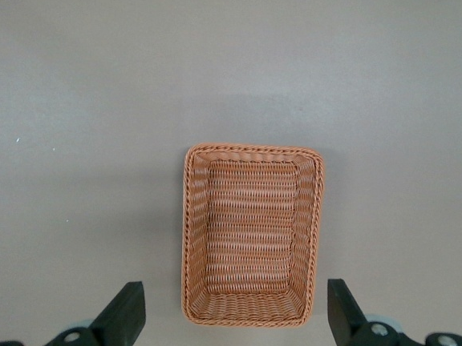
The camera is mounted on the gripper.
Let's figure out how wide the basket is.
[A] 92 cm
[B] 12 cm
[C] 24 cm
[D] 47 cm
[C]
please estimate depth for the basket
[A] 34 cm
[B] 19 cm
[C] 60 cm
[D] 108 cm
[C]
